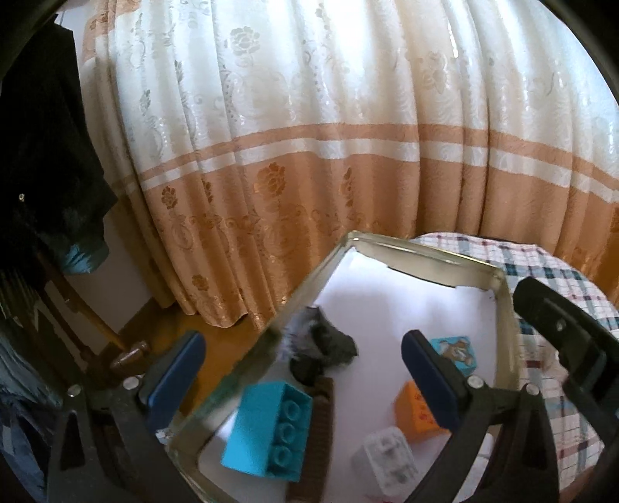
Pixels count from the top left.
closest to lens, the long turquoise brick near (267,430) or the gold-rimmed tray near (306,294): The long turquoise brick
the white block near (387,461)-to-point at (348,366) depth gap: 10.3 centimeters
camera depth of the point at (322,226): 58.1 centimeters
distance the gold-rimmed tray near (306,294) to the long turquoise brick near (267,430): 13.1 centimeters
